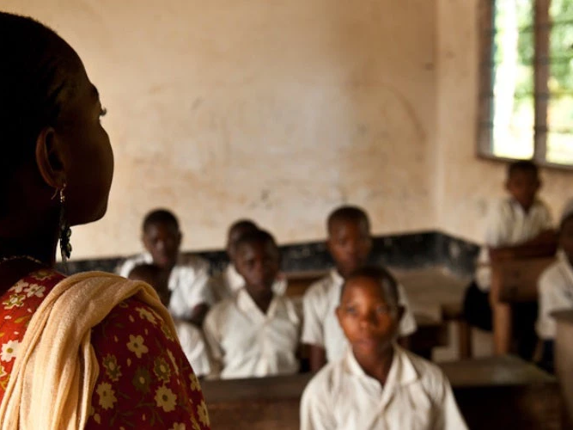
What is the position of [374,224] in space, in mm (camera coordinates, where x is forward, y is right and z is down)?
(7682, 729, 82)

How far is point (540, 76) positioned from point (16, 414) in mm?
5999

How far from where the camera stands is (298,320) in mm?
3699

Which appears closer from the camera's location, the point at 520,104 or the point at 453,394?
the point at 453,394

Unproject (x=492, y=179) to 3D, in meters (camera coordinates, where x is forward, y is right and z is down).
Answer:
(7.06, 1.57, -0.27)

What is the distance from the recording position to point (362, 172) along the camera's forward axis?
7.54 meters

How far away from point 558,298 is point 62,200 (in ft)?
12.0

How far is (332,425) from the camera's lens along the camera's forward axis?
2.61 metres

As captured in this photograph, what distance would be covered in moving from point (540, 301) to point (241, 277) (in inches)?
54.2

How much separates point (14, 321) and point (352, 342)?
1.96 m

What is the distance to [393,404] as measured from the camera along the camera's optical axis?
102 inches

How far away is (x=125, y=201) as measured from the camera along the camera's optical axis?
6.84 meters

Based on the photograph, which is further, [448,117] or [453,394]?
[448,117]

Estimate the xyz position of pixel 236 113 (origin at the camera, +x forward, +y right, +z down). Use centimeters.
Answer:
(709, -39, -78)

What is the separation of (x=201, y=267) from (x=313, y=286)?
890 mm

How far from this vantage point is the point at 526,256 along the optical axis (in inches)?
196

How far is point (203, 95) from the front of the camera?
695cm

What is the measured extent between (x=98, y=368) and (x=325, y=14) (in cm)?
662

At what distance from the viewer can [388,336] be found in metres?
2.66

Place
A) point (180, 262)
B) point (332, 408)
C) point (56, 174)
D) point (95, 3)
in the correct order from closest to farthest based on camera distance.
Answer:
point (56, 174) → point (332, 408) → point (180, 262) → point (95, 3)

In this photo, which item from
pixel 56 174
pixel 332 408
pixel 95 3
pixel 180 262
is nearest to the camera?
pixel 56 174

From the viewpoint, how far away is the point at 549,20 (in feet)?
20.2

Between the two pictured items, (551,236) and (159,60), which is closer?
(551,236)
